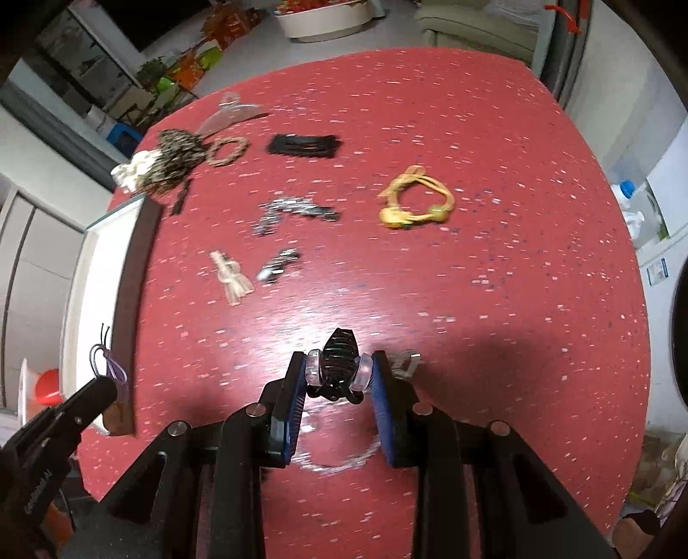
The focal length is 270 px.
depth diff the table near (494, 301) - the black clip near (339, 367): 5 cm
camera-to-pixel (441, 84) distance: 24 cm
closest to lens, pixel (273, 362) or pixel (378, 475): pixel (378, 475)
